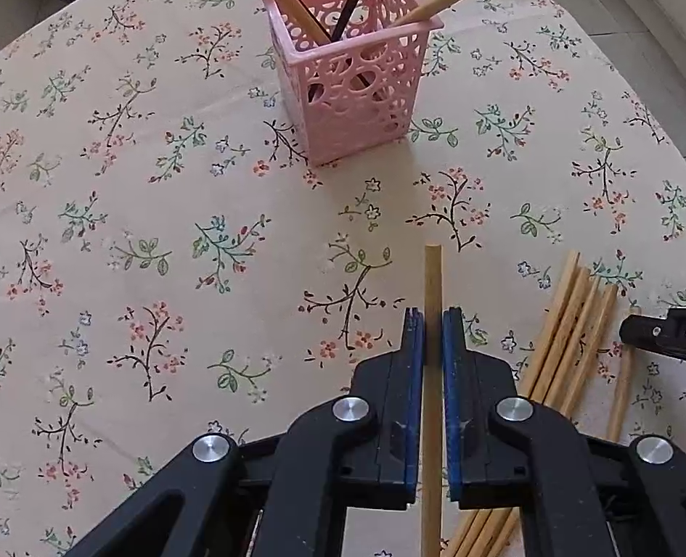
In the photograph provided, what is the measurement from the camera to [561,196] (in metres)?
0.27

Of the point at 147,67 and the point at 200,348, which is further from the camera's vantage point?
the point at 147,67

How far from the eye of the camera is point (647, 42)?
25.95 inches

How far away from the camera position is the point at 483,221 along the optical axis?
26.6cm

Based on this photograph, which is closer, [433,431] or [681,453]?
[681,453]

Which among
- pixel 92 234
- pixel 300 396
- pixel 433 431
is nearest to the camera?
pixel 433 431

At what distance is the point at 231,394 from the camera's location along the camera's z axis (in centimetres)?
23.8

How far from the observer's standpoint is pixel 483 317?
24.9 centimetres

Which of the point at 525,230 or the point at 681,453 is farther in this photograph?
the point at 525,230

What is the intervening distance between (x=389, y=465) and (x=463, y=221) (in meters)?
0.21

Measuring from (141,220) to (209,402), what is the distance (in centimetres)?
11.9

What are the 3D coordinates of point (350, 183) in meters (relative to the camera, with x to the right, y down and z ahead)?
(0.004, -0.058, 0.273)

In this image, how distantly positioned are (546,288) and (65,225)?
31.9cm

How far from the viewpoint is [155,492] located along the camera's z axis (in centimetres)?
6.6

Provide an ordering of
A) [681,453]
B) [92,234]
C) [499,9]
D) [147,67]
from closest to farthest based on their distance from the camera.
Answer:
[681,453] < [92,234] < [147,67] < [499,9]

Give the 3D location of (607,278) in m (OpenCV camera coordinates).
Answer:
(0.169, 0.004, 0.255)

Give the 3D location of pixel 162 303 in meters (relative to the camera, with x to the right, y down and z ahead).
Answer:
(-0.108, 0.017, 0.251)

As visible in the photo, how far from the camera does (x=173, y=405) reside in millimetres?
235

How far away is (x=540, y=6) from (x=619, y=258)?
0.831 feet

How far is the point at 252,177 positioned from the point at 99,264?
4.60 inches

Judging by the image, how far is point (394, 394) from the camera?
0.296 feet

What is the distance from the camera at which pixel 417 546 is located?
0.21 metres

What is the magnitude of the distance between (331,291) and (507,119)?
6.81 inches
